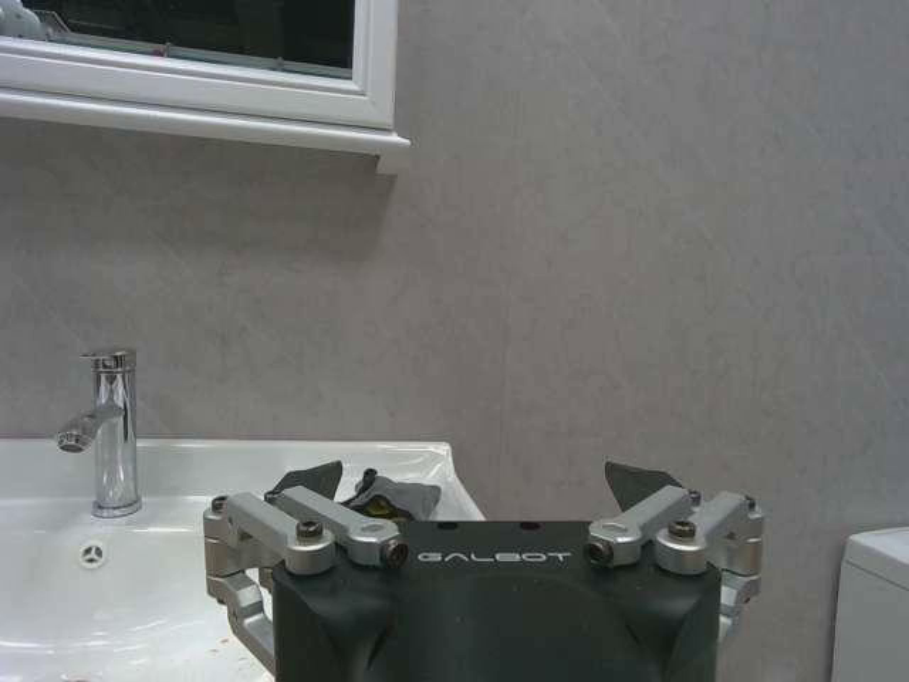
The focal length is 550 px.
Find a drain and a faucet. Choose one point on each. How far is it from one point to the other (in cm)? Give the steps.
Drain: pixel (93, 554), depth ≈ 57.5 cm
Faucet: pixel (108, 425), depth ≈ 60.6 cm
Difference in the image plane ≈ 13.2 cm
Depth difference = 60.6 − 57.5 = 3.1 cm
Total distance = √(difference in the image plane² + depth difference²) = √(13.2² + 3.1²) = 13.6 cm
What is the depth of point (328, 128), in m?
0.609
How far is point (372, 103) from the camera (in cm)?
61.3
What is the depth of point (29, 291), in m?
0.661
